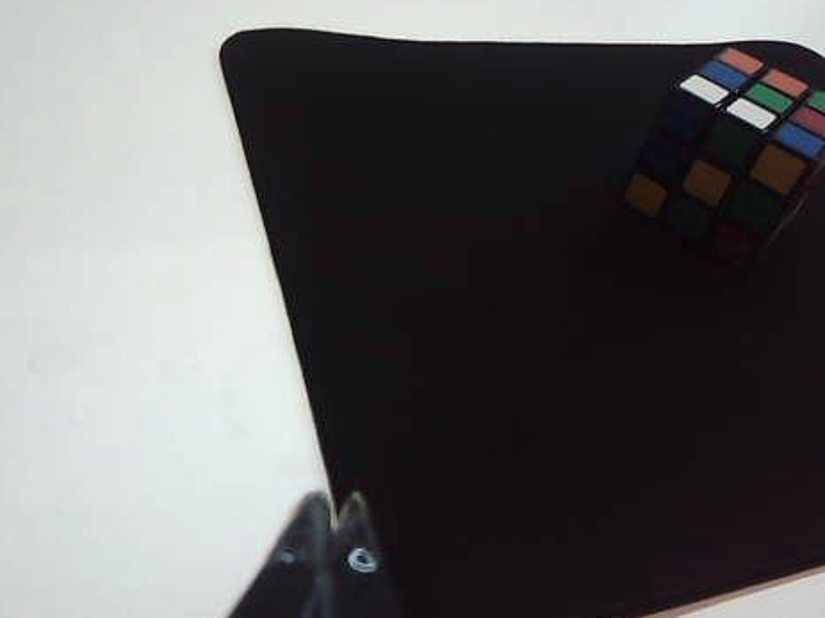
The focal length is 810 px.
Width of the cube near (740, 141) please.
approx. 6.0 centimeters
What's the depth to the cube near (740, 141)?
approx. 29.7 centimeters
